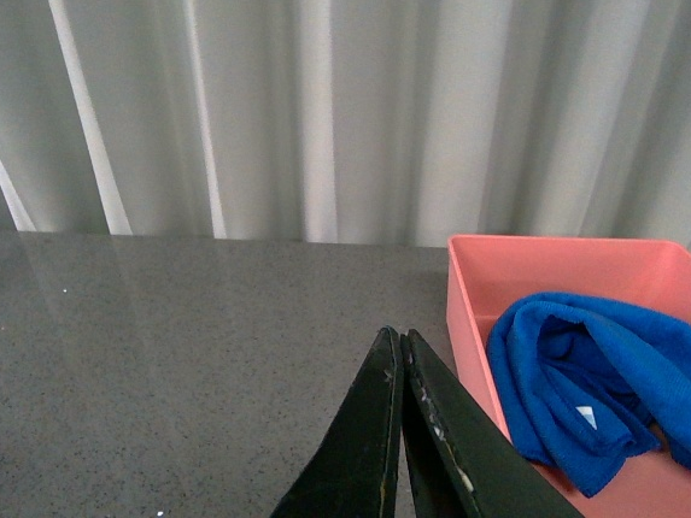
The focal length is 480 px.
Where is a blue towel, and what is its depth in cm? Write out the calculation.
Position in the image: (590, 370)
Opposite edges: (601, 298), (617, 470)
Size in pixels = √((617 - 601)² + (470 - 298)²) = 173 px
Physical size ≈ 15.2 cm
Depth = focal length × physical size / size in pixels = 480 × 15.2 / 173 = 42.2 cm
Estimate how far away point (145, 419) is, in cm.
43.7
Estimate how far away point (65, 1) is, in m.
0.55
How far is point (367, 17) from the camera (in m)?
0.56
